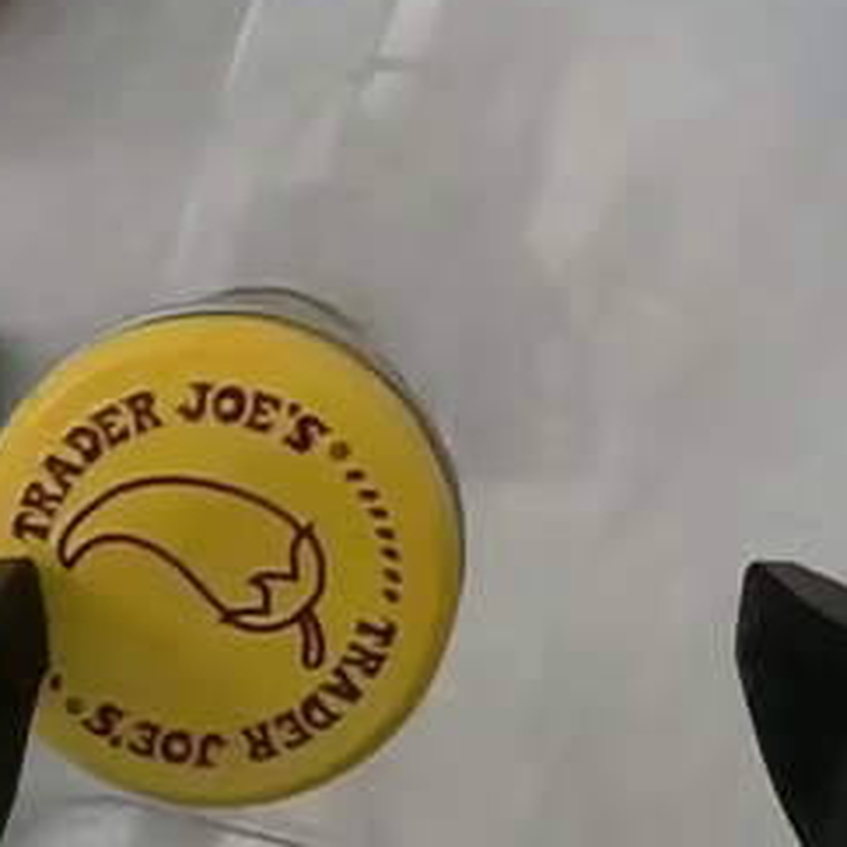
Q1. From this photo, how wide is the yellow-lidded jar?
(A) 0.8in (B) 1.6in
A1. (B) 1.6in

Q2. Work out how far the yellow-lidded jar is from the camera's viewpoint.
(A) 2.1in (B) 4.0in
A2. (B) 4.0in

